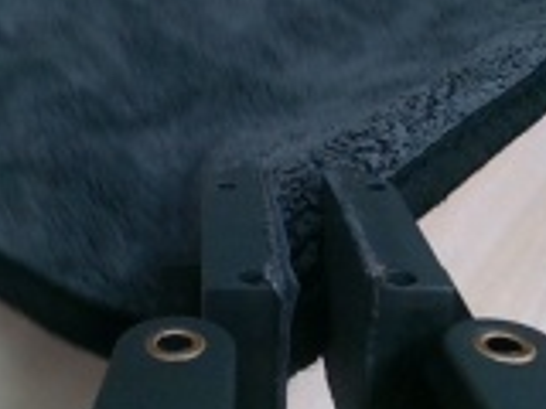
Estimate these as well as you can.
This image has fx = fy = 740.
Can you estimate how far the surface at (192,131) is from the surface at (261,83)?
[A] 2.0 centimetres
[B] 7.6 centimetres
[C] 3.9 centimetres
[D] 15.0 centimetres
C
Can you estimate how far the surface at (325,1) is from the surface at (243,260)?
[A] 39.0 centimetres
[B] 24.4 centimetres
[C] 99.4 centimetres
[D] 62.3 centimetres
B
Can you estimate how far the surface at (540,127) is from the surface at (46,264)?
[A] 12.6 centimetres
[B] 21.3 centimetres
B
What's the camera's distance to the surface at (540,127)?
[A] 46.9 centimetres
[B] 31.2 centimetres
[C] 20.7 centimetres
B
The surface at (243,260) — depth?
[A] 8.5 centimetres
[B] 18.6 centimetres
A
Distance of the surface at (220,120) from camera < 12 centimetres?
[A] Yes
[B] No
B
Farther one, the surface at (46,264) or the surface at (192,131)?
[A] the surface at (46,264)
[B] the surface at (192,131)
B
